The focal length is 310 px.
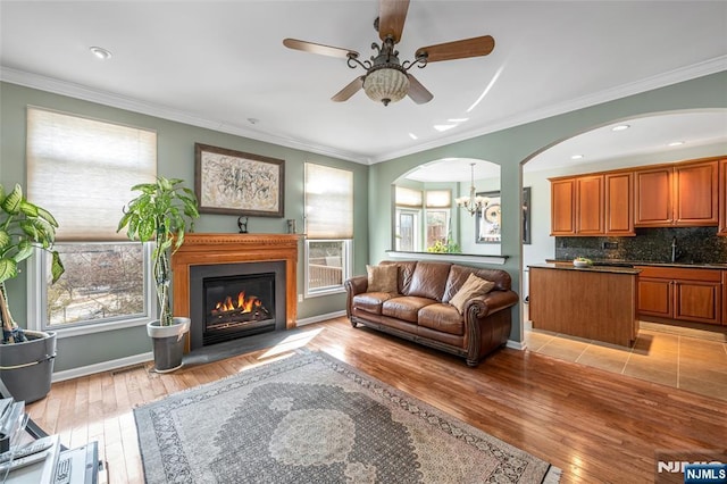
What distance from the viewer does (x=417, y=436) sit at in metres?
2.07

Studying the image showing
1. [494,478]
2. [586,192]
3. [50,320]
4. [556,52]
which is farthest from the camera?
[586,192]

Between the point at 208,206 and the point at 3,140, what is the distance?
1704 millimetres

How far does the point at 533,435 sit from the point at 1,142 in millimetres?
4845

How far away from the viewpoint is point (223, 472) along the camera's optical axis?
5.82 feet

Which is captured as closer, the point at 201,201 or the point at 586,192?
the point at 201,201

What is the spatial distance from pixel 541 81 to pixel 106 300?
4810 mm

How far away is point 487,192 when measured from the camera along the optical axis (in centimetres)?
716

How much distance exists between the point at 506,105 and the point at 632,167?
11.5 feet

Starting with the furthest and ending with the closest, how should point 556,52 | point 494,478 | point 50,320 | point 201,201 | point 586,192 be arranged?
point 586,192 > point 201,201 > point 50,320 > point 556,52 > point 494,478

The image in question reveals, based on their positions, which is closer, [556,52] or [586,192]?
[556,52]

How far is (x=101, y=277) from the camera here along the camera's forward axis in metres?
3.18

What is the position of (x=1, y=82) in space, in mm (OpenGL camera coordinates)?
(-3139, 1385, -2656)

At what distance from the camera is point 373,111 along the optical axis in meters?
3.49

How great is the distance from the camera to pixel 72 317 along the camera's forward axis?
9.85 ft

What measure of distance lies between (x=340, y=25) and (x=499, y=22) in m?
1.07

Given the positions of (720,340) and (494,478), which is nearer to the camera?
(494,478)

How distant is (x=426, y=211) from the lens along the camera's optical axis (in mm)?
7746

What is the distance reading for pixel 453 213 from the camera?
7676 millimetres

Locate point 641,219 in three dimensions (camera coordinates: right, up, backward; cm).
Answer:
(454, 36, -500)

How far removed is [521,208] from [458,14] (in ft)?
8.03

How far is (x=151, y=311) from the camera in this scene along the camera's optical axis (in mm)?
3426

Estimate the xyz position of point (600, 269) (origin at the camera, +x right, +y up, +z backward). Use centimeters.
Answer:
(307, -36, -397)
